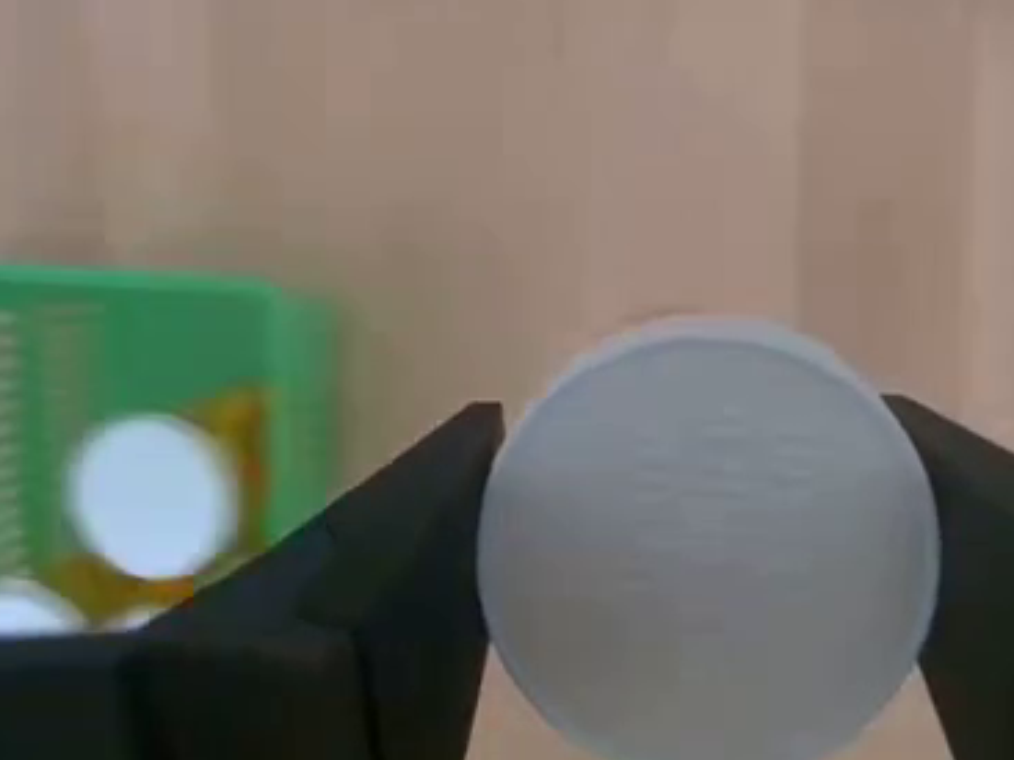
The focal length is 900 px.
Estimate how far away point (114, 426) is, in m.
0.241
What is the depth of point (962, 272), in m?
0.260
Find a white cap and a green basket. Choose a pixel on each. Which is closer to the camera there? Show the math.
White cap: at (153, 479), depth ≈ 24.0 cm
Green basket: at (73, 349), depth ≈ 29.4 cm
Compare the depths: 24.0 < 29.4
Closer to the camera: white cap
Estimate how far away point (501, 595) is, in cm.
8.6
